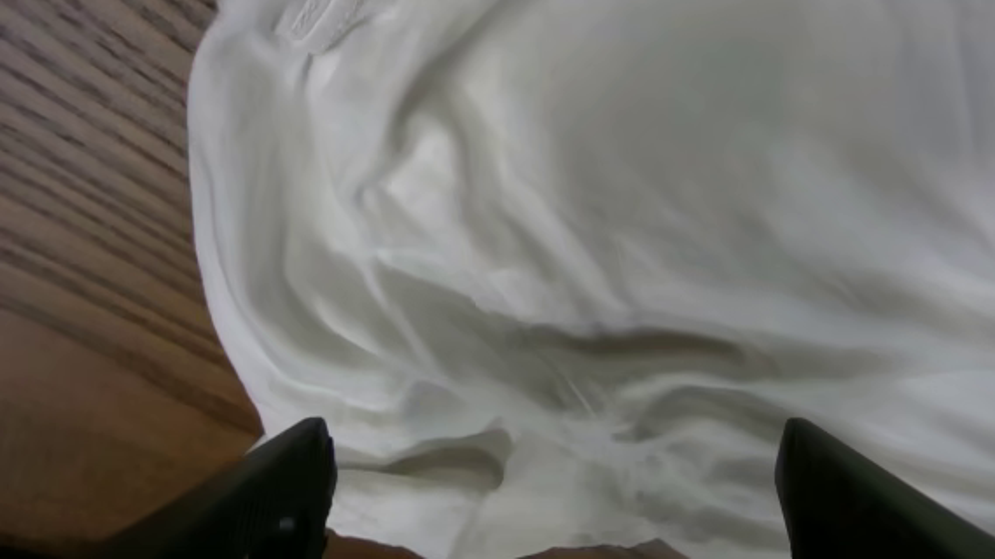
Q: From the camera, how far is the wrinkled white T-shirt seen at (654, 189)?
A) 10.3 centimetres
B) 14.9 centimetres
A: B
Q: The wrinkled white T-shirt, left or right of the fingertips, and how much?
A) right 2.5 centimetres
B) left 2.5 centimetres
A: A
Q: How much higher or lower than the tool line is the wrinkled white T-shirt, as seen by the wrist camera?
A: Up 2.0 centimetres
